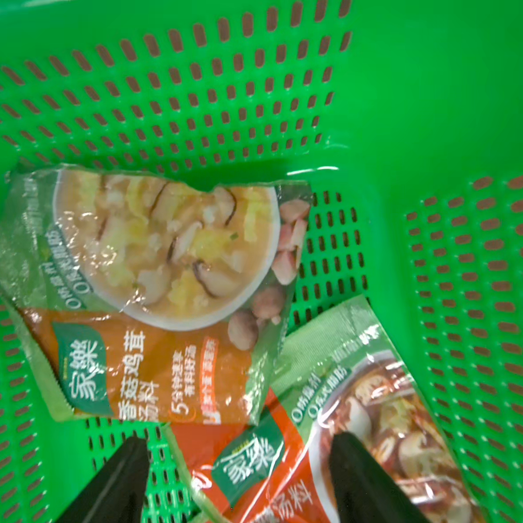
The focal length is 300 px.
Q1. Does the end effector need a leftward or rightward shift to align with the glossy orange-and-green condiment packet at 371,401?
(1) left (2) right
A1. (2)

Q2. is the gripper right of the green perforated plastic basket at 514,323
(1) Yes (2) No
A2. (2)

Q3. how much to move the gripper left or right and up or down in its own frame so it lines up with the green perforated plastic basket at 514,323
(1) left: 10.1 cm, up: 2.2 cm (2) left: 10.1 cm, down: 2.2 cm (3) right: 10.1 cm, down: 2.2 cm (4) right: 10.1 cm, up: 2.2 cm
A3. (4)

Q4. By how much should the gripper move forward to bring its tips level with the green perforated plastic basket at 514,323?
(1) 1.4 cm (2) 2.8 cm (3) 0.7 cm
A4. (2)

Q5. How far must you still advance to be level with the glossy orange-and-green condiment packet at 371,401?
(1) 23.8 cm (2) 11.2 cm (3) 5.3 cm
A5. (3)

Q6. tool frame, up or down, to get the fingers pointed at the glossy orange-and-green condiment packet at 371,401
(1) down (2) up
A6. (1)

